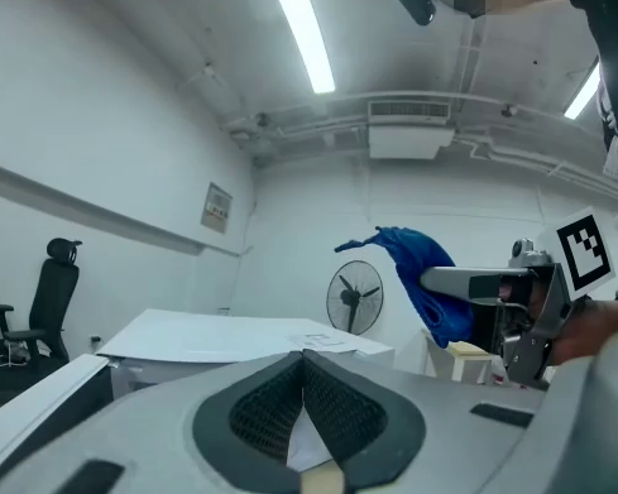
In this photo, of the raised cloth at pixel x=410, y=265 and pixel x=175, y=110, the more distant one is pixel x=175, y=110.
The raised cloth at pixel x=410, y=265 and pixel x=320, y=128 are 2.67 m apart.
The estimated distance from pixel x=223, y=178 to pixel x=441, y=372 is 3.64 m.
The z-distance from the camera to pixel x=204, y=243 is 2.14 m.
